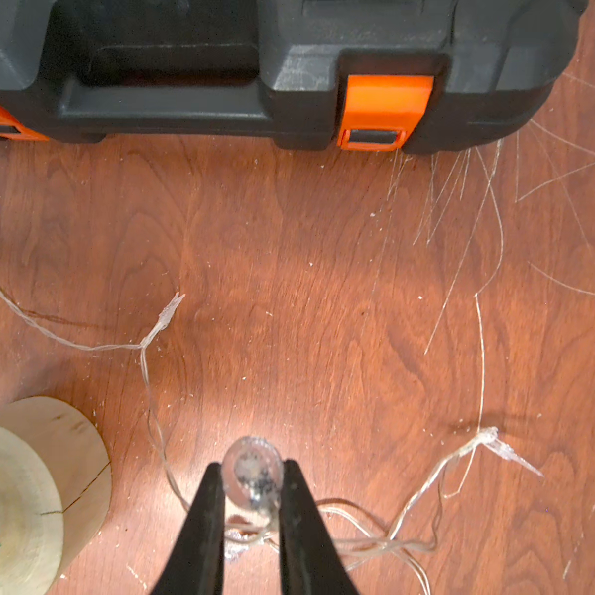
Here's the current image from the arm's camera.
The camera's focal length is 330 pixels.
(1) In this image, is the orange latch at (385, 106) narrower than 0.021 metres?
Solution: no
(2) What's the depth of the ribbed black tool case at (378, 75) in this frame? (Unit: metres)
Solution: 0.139 metres
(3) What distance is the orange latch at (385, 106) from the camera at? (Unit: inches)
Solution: 5.7 inches
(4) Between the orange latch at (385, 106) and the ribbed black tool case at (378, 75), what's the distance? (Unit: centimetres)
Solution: 1.2 centimetres
